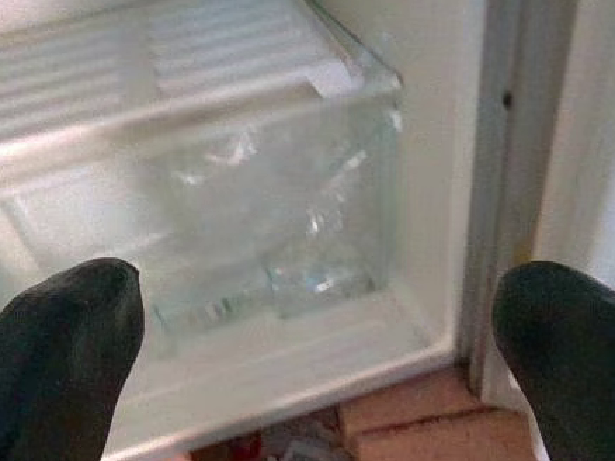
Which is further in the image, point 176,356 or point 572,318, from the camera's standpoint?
point 176,356

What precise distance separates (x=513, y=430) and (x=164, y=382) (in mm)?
305

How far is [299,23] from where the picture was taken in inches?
18.12

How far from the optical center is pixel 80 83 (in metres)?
0.43

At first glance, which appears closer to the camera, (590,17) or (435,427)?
(590,17)

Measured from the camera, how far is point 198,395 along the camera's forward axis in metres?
0.49

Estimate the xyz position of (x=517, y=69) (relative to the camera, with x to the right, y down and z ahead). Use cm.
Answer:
(10.7, -8.2, 30.2)

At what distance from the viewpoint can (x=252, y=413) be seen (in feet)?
1.56

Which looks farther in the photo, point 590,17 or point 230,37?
point 230,37

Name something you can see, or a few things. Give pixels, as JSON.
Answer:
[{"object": "clear crisper drawer", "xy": [184, 184]}]

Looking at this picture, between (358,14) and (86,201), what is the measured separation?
0.25 meters

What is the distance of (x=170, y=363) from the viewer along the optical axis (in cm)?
51.9

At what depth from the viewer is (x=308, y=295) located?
1.766 feet

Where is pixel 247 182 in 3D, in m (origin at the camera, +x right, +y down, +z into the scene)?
(-0.046, -0.037, 0.443)

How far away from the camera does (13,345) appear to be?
64 millimetres

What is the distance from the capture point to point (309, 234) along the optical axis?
0.49 m

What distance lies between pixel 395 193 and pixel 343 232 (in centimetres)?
5.6

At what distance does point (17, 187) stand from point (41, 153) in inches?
1.18
